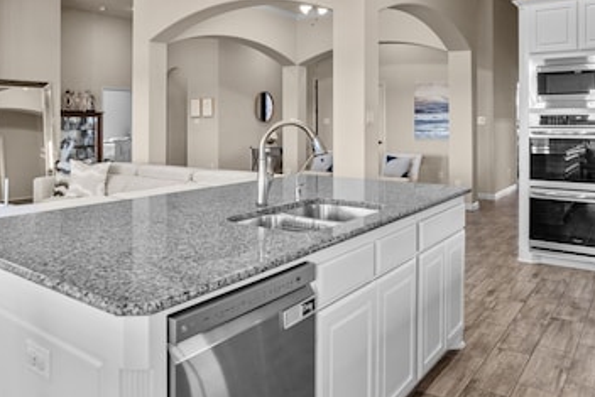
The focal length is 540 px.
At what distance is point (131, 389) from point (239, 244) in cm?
58

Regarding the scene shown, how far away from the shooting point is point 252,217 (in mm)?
2198

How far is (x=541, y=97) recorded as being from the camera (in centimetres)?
480

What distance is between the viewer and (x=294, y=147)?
32.4ft

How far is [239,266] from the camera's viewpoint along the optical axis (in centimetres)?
139

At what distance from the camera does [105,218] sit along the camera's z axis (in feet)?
6.63

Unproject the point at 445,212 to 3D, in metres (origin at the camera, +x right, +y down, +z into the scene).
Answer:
(0.72, 0.06, 2.78)

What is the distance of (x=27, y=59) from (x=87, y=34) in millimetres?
1743

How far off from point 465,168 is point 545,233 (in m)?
3.12

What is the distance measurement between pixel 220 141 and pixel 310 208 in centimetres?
738

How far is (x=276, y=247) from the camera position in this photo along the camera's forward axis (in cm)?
160

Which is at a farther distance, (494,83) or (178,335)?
(494,83)

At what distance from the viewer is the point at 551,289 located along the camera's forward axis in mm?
4350

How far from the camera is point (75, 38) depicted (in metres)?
9.02

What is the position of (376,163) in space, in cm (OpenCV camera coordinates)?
(71, -35, 515)

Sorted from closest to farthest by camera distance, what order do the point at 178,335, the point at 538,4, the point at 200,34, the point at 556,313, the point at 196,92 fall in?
the point at 178,335 → the point at 556,313 → the point at 538,4 → the point at 200,34 → the point at 196,92

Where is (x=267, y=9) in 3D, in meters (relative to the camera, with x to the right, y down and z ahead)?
(-0.53, -3.28, 9.06)

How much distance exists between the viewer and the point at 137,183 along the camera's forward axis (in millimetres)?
5837

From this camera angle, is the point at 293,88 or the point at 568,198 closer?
the point at 568,198

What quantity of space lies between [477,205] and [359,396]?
6595 millimetres

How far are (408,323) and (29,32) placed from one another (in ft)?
25.1

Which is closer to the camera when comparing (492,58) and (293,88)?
(492,58)

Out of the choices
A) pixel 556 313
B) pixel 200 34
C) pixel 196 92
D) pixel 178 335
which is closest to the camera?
pixel 178 335
